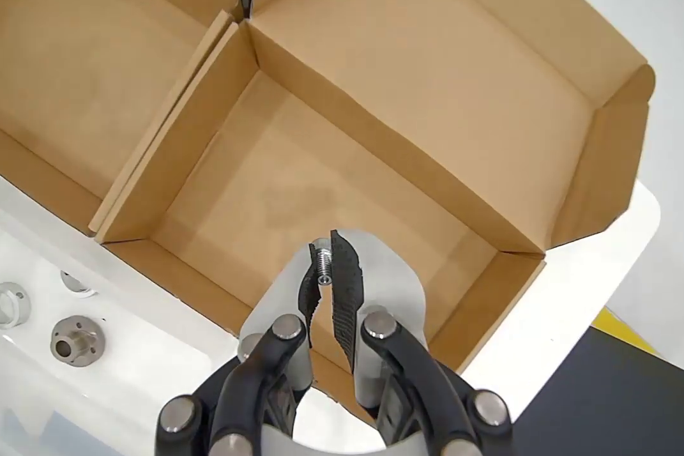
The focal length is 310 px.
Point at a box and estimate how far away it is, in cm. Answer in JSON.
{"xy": [415, 85], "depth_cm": 25.5}
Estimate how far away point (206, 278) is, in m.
0.32
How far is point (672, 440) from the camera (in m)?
0.61
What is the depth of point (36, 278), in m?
0.32
